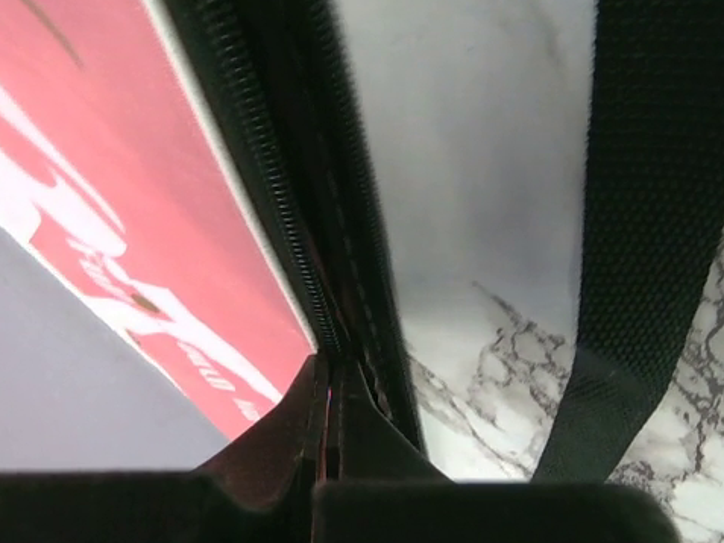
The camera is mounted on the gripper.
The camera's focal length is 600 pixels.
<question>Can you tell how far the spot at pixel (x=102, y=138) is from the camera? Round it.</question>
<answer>Somewhere near 16 cm.</answer>
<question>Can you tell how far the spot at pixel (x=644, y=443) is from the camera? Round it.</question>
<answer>Somewhere near 14 cm.</answer>
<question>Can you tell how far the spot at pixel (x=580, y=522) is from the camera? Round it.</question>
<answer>Somewhere near 3 cm.</answer>
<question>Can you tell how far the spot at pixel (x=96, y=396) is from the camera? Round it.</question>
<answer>Somewhere near 41 cm.</answer>
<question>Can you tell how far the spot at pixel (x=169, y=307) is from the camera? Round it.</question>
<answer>Somewhere near 24 cm.</answer>
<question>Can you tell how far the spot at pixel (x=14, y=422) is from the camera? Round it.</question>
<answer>Somewhere near 36 cm.</answer>
